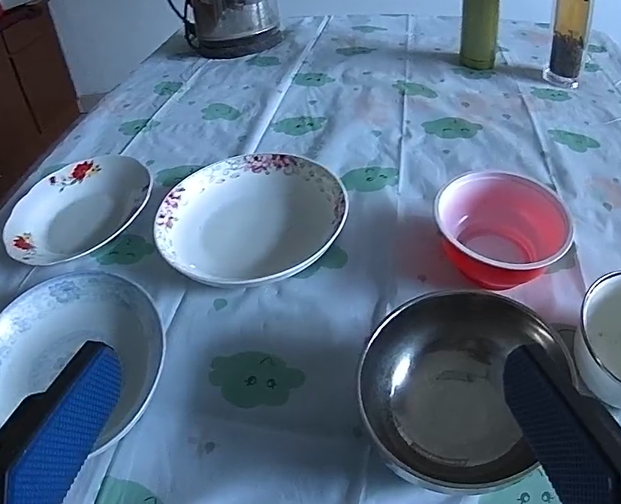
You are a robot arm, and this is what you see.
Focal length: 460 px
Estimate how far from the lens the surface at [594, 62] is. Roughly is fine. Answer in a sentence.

The distance between the camera and the surface at [594, 62] comes out to 0.65 m.

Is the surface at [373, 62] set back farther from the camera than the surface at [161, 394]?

yes

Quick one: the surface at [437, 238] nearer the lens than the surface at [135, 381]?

no

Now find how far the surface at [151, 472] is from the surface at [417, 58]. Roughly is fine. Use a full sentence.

The distance of the surface at [417, 58] from the surface at [151, 472] is about 0.67 m.

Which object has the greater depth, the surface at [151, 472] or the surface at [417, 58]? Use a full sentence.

Ranking the surface at [151, 472] and the surface at [417, 58] by depth, the farther comes out as the surface at [417, 58].

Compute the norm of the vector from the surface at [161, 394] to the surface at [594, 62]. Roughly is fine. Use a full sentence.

The distance from the surface at [161, 394] to the surface at [594, 62] is 0.81 m.

